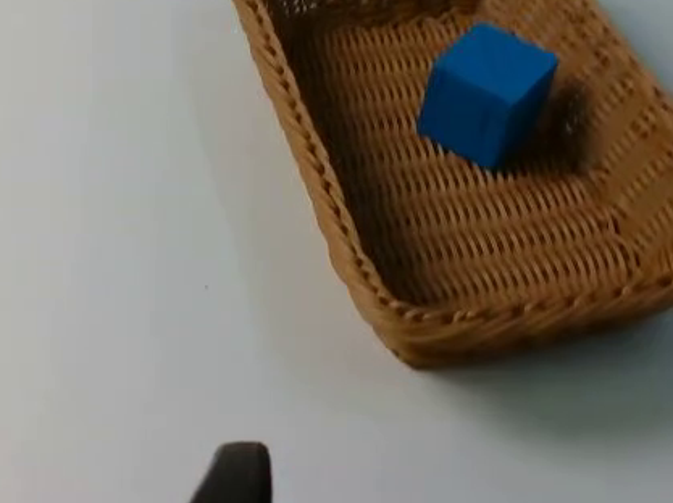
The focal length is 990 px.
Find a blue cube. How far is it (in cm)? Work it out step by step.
Position in the image: (486, 91)
Endpoints: (456, 152), (512, 35)
Size in the image = sqrt((512 - 456)^2 + (152 - 35)^2) = 130 px
True size ≈ 6.8 cm
Distance = focal length * true size / size in the image = 990 * 6.8 / 130 = 51.8 cm
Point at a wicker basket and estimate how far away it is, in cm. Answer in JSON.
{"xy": [612, 223], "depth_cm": 52.5}
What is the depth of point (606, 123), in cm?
53.4
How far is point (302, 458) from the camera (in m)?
0.43
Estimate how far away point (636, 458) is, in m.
0.45
